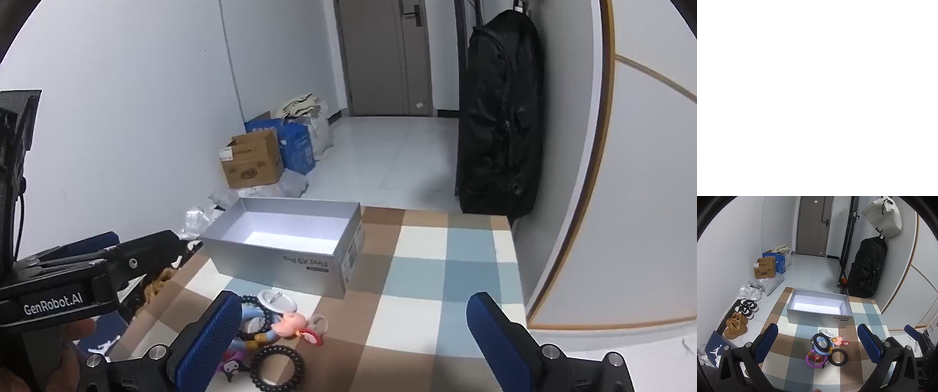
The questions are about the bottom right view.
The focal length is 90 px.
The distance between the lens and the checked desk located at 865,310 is 13.9 inches.
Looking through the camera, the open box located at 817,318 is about 9.9 inches away.
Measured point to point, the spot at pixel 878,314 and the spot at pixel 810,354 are 12.9 inches apart.
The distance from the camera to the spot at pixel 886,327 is 11.2 inches.
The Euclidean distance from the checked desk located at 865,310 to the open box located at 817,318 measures 9.0 inches.
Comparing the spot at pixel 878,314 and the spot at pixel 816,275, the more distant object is the spot at pixel 816,275.
